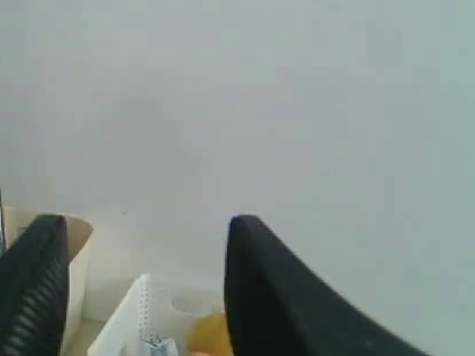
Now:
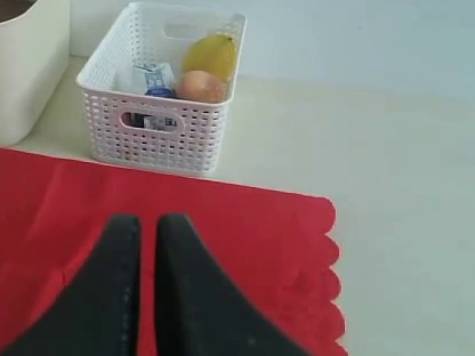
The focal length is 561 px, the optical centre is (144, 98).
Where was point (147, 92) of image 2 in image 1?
out of view
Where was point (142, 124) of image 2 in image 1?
out of view
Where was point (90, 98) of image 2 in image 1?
out of view
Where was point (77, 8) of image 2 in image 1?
[93, 273]
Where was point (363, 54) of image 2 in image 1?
hidden
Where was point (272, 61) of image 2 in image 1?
hidden
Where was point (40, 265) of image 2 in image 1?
out of view
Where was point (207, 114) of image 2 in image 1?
out of view
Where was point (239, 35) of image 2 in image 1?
hidden
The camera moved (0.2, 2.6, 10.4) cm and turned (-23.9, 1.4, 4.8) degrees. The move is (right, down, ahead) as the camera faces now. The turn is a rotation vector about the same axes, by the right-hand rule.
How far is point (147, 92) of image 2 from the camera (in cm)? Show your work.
In image 1: out of view, so can't triangulate
Depth ≈ 57.8 cm
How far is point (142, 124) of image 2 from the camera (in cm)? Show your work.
In image 1: out of view, so can't triangulate
Depth ≈ 52.8 cm
